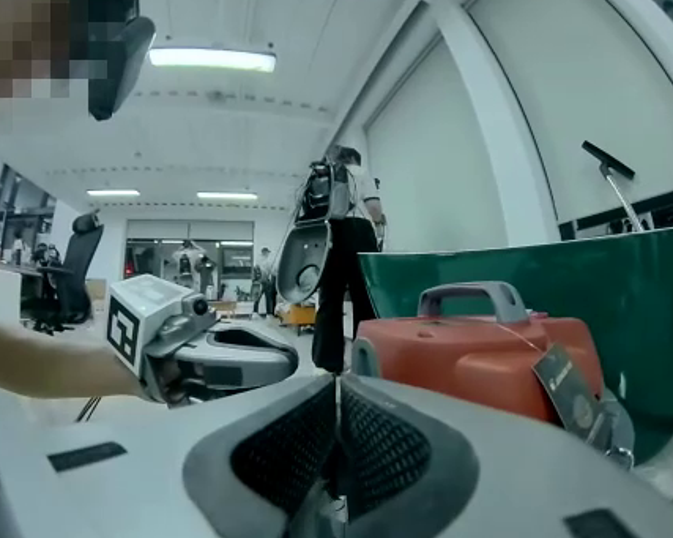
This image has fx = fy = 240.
Operator: Report the depth value at the spot at 229,149. [m] Use a full sentence.
Robot: From the viewpoint of this photo, the spot at 229,149 is 3.49 m away.
Operator: Next: the spot at 495,220 or the spot at 397,128, which is closer to the camera? Use a full sentence.
Robot: Looking at the spot at 495,220 and the spot at 397,128, the camera sits closer to the spot at 495,220.
Operator: Guess how far the spot at 421,204 is from the lens. [m] Use a full sentence.
Robot: From where the picture was taken, the spot at 421,204 is about 1.92 m away.
Operator: Which of these two is further from the camera: the spot at 150,215, the spot at 448,374? Use a full sentence.
Robot: Out of the spot at 150,215 and the spot at 448,374, the one further from the camera is the spot at 150,215.
Operator: Measure how far the spot at 448,374 and the spot at 382,127 are from each other. [m] Use a full sentence.
Robot: Between the spot at 448,374 and the spot at 382,127, the distance is 2.88 m.
Operator: Tell me how far into the scene the spot at 382,127 sits, measured from the camera. [m] Use a full sentence.
Robot: From the lens, the spot at 382,127 is about 2.43 m away.
Operator: Checking: how far is the spot at 150,215 from the spot at 421,204 in m? Use a full sentence.
Robot: In the real scene, the spot at 150,215 and the spot at 421,204 are separated by 5.77 m, point to point.
